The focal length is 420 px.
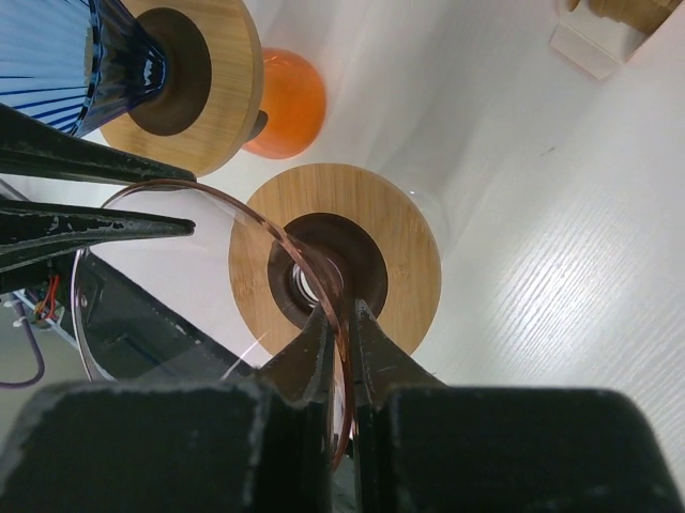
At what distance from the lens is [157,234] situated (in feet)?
0.438

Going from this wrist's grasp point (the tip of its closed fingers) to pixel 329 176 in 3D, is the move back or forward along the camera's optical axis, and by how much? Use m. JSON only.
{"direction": "forward", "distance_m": 0.064}

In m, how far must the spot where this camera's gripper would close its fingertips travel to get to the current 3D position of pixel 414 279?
0.068

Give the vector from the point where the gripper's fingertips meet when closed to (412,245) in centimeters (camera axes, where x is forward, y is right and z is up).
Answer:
(5.5, 3.3, 2.4)

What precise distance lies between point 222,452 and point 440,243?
32.5 centimetres

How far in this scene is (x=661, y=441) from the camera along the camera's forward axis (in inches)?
12.33

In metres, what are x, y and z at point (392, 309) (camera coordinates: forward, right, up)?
(0.214, 0.023, -0.026)

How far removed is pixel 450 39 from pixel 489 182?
11.1 cm

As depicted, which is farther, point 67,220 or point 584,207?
point 584,207

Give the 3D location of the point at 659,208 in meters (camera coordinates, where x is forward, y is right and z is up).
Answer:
(0.284, 0.215, 0.035)

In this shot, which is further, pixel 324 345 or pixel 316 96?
pixel 316 96

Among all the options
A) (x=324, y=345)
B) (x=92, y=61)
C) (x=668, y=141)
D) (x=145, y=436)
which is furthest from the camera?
(x=668, y=141)

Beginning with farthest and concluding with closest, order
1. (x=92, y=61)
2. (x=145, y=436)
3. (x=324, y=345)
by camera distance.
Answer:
(x=92, y=61) → (x=324, y=345) → (x=145, y=436)

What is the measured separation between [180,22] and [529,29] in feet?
0.756

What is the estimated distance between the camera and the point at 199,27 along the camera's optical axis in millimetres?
223

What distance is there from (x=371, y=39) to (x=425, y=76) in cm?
5.3

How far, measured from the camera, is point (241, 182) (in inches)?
15.57

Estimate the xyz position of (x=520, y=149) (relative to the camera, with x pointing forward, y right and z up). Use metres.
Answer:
(0.308, 0.128, 0.081)

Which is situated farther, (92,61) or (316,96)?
(316,96)

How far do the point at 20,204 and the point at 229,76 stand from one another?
0.149 meters

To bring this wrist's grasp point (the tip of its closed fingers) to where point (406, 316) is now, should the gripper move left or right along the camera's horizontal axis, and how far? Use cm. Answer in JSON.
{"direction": "right", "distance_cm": 3.1}

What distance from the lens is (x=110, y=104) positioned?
177 millimetres

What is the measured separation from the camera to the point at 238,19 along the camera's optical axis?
21.5 centimetres

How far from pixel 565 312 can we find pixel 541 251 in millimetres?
51

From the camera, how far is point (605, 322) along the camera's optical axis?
31.1 centimetres

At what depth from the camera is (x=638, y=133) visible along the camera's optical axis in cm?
28.0

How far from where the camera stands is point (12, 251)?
10.1 cm
